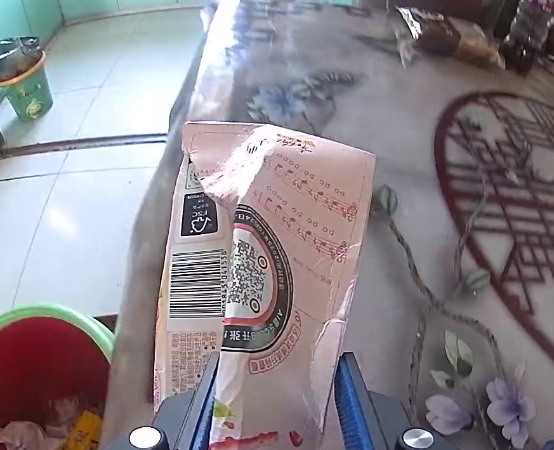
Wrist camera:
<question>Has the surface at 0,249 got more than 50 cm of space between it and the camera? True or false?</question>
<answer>true</answer>
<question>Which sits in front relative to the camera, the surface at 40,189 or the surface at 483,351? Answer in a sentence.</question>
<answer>The closer one is the surface at 483,351.</answer>
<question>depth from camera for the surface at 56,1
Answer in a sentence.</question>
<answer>It's roughly 200.9 cm from the lens.</answer>
